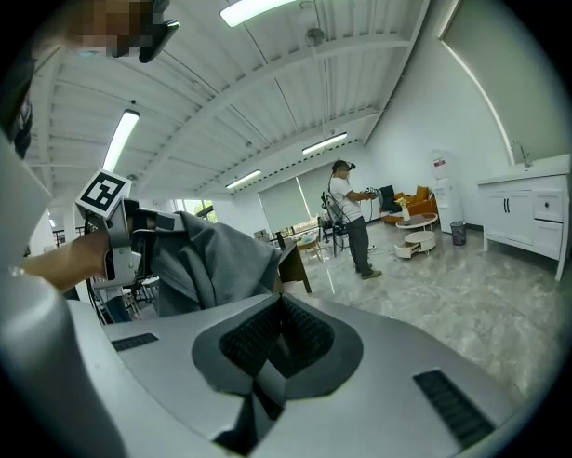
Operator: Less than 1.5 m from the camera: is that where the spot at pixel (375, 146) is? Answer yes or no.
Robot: no
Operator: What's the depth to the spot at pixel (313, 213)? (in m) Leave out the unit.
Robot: 4.583
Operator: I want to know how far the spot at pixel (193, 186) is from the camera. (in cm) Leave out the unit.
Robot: 362.8
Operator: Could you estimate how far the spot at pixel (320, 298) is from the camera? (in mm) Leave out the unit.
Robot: 1573
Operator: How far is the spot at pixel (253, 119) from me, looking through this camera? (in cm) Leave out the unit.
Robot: 206.4
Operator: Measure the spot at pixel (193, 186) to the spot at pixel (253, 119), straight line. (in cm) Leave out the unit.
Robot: 274.1
